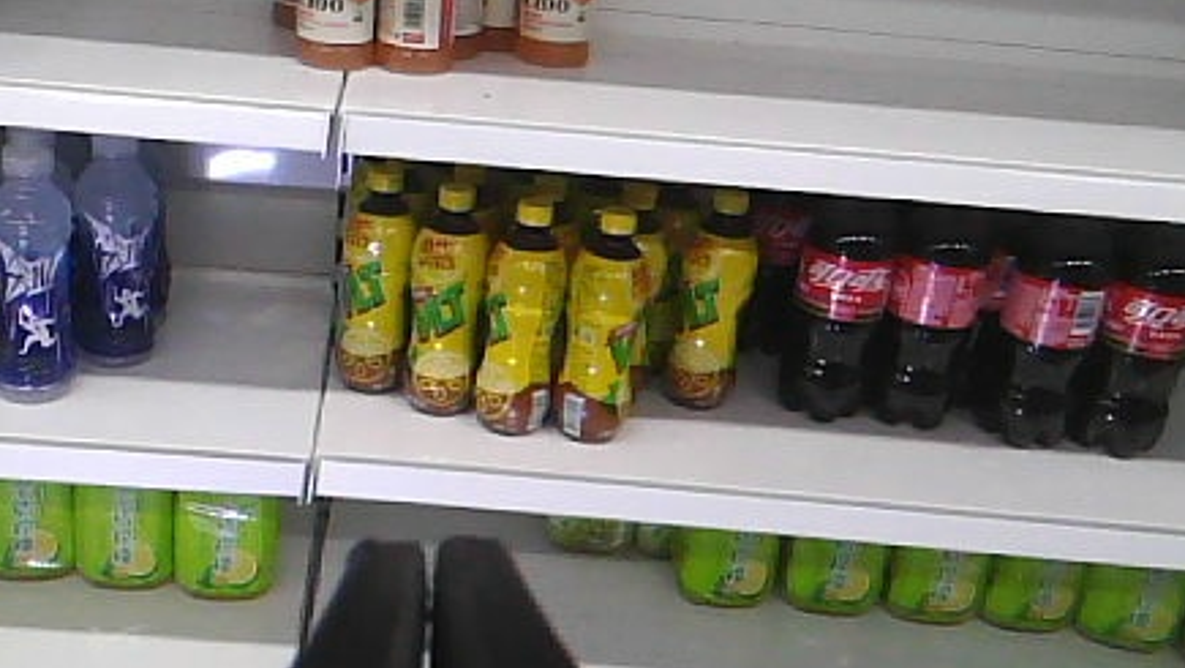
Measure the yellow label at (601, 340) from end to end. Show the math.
Actual size ~ 12.1 cm
Edge pixels: (595, 399), (610, 260)
Size in pixels = sqrt((610 - 595)**2 + (399 - 260)**2) = 140 px
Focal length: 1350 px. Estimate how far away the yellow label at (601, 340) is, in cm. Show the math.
Distance = focal length * actual size / size in pixels = 1350 * 12.1 / 140 = 116.7 cm
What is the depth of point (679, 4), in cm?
128.9
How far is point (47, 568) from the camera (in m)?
1.326
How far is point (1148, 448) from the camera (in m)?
1.226
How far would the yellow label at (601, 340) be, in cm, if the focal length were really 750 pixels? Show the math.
Distance = focal length * actual size / size in pixels = 750 * 12.1 / 140 = 64.8 cm
